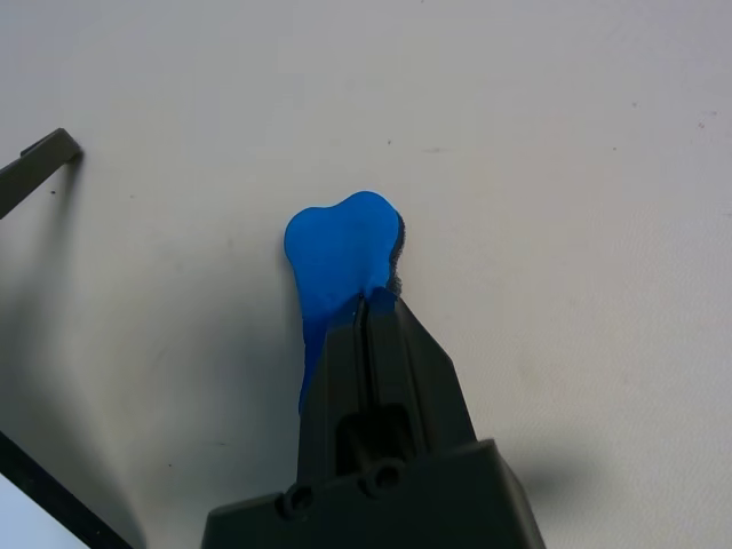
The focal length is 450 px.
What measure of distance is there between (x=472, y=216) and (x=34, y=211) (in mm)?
156

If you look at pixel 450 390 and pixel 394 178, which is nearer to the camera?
pixel 450 390

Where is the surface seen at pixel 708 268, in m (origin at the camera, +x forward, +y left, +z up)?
(0.137, -0.107, 0.002)

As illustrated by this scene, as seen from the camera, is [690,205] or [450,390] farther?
[690,205]

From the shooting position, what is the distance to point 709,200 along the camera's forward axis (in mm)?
140

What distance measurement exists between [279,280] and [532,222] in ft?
0.276

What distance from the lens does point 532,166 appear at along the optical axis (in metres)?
0.147

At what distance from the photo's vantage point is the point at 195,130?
16.0cm

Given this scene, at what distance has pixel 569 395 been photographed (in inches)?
5.30

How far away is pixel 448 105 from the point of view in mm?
152

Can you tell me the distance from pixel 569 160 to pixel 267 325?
0.112 m

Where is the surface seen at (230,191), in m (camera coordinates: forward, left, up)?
(0.156, 0.045, 0.029)

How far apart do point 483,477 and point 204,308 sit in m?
0.114

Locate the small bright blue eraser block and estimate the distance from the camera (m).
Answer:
[341, 249], 0.135 m

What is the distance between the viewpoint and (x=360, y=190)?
15.1 cm

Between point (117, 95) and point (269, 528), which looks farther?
point (117, 95)

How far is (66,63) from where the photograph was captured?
0.554 feet

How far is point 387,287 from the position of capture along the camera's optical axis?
0.130 metres
